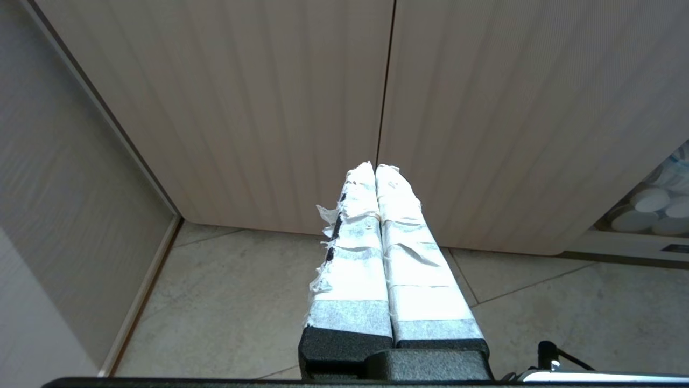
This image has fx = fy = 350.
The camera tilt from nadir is 37 deg.
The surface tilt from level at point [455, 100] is 89 deg.
